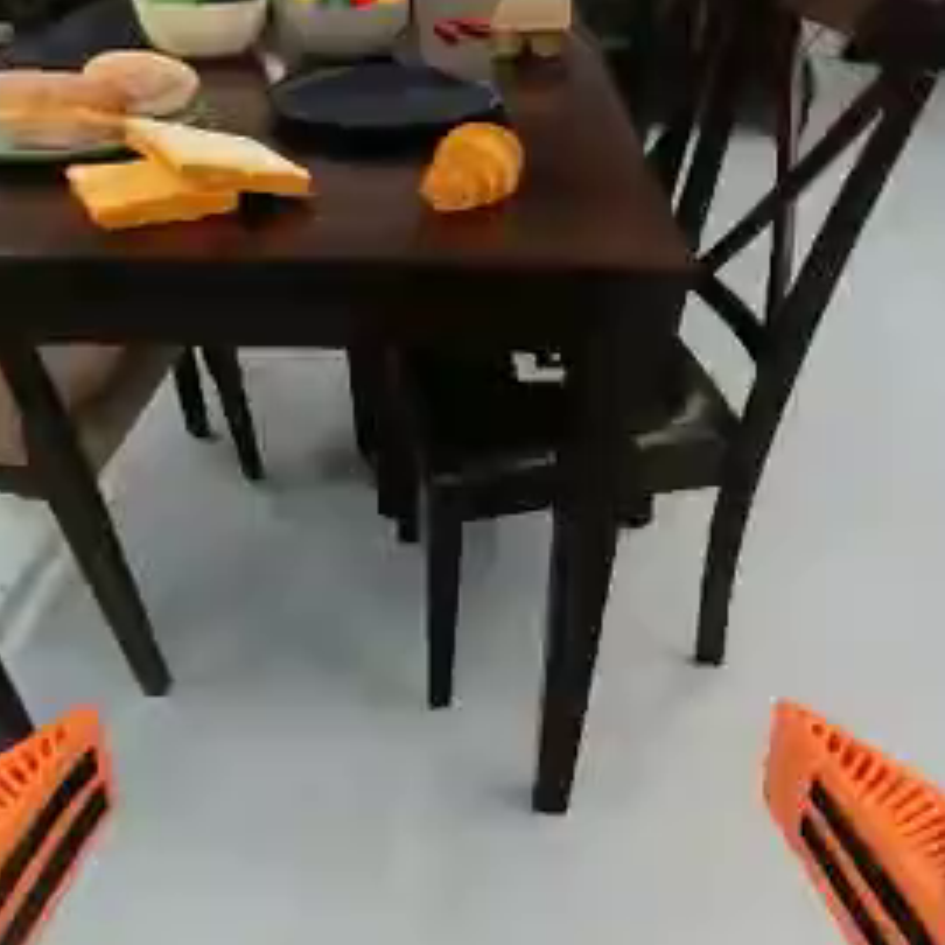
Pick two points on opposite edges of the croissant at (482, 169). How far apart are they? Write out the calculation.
Real size ≈ 8.1 cm
Edge pixels: (425, 169), (523, 169)
Size in pixels = 523 - 425 = 98 px
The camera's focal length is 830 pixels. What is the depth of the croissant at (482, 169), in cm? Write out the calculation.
Distance = focal length · real size / size in pixels = 830 · 8.1 / 98 = 68.6 cm
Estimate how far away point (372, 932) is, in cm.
93.3
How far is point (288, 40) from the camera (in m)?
1.086
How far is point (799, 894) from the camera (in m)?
0.974
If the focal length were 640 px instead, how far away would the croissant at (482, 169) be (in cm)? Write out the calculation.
Distance = focal length · real size / size in pixels = 640 · 8.1 / 98 = 52.9 cm
